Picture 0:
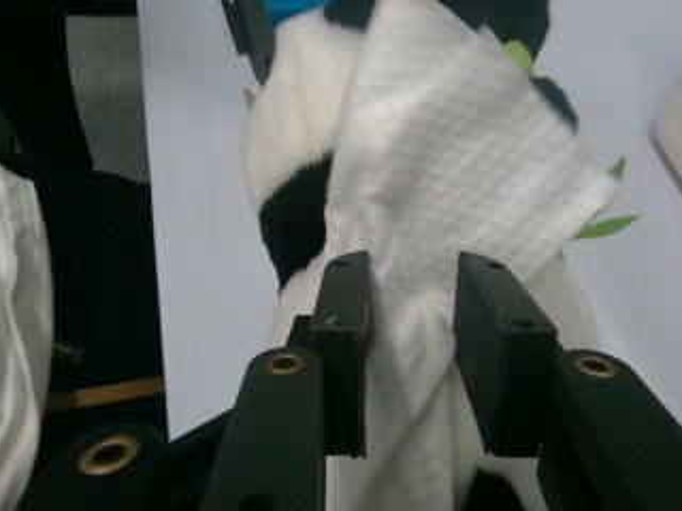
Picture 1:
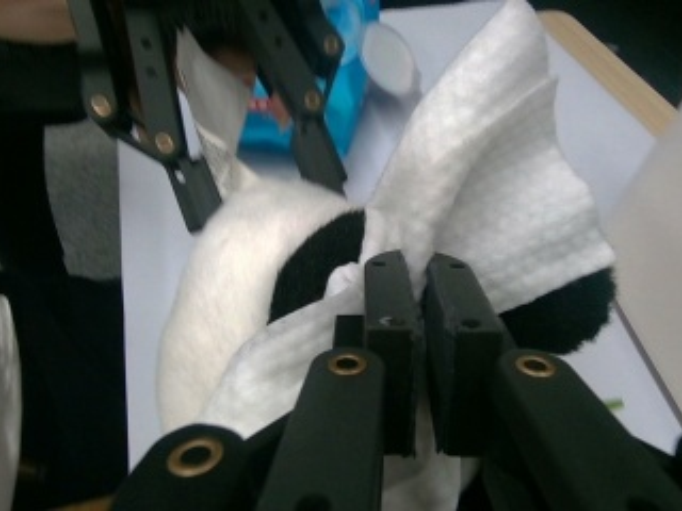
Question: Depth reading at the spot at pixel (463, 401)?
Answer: I'd say 2.9 in.

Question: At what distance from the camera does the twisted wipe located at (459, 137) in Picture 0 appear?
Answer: 4.4 in from the camera.

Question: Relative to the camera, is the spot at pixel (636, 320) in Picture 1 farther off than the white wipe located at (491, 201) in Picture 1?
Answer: Yes

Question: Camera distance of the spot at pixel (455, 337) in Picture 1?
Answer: Estimated at 2.9 in.

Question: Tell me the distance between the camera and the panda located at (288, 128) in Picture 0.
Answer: Its depth is about 6.1 in.

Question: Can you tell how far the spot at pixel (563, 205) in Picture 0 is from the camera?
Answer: Approximately 4.7 in.

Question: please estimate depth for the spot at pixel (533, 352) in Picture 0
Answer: Looks like 2.8 in.

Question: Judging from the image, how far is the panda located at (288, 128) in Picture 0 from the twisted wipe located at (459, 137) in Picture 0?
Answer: The distance is about 2.6 in.

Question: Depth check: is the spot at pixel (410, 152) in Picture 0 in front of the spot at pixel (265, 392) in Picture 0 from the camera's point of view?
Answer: No

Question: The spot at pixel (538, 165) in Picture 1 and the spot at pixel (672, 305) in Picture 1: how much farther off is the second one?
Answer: I'd say 5.8 in.

